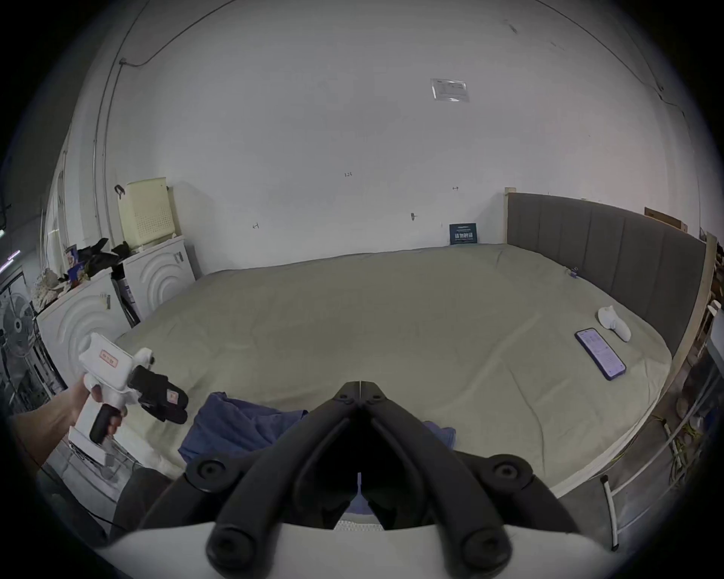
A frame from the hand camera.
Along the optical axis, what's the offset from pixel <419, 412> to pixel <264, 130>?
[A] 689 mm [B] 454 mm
A
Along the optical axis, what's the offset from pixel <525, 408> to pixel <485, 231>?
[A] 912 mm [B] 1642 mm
A
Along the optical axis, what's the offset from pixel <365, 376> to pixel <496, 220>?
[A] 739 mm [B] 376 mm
A
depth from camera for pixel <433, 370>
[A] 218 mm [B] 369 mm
B
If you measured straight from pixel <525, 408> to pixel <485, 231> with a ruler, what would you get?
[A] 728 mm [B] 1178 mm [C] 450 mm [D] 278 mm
B
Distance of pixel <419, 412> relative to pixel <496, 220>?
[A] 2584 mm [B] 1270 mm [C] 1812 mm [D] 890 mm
B
